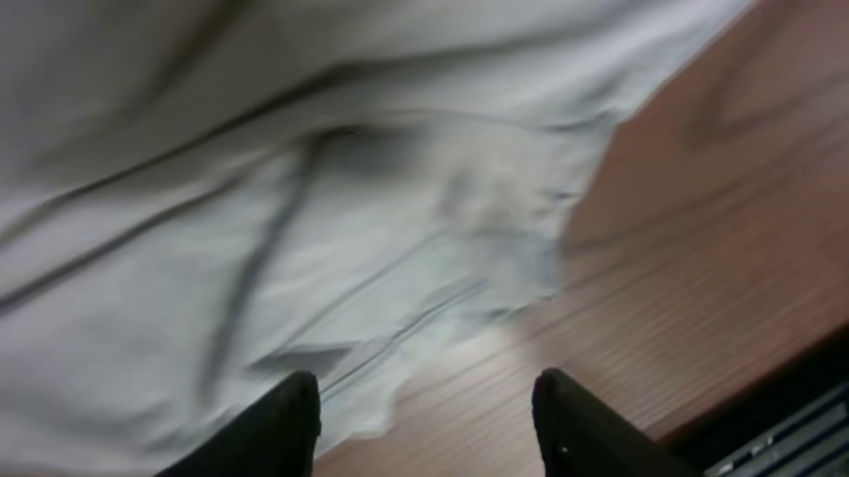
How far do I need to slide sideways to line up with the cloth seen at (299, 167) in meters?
left by 0.045
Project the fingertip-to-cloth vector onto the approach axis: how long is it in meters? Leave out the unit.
0.079
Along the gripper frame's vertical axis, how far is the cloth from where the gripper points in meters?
up by 0.027
